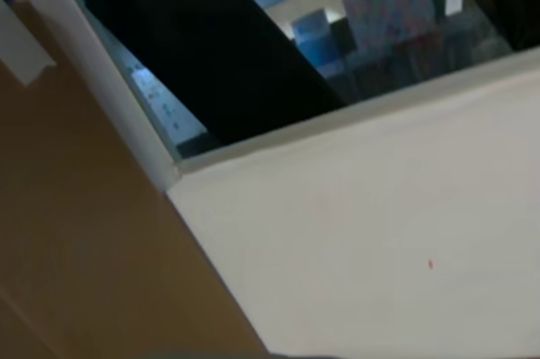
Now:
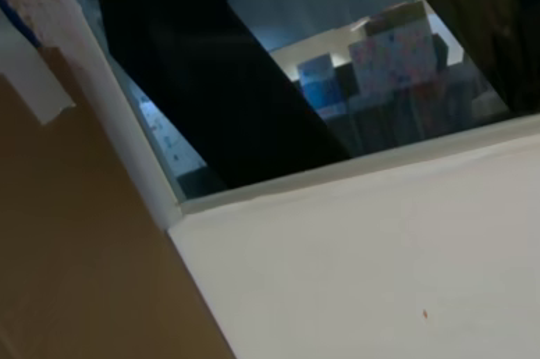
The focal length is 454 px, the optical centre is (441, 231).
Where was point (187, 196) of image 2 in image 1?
[183, 156]
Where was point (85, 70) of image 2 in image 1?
[62, 26]
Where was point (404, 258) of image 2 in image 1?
[405, 207]
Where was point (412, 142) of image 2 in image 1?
[408, 87]
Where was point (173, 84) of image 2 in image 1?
[156, 38]
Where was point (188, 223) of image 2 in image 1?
[186, 182]
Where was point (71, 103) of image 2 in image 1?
[51, 61]
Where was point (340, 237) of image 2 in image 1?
[339, 189]
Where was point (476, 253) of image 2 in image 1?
[479, 199]
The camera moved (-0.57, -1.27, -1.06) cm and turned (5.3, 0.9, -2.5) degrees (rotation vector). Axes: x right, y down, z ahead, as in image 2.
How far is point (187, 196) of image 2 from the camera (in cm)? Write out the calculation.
Match in image 1: (183, 156)
Lens distortion: small
Without the rotation = (183, 156) rotated by (-5.3, -0.9, 2.5) degrees = (179, 187)
Disparity in y = 187 - 196 = -9 px, too small to triangulate
Depth ~ 66.0 cm
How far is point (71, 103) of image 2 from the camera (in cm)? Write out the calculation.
Match in image 1: (51, 61)
Lens distortion: too large to triangulate
Depth ~ 53.9 cm
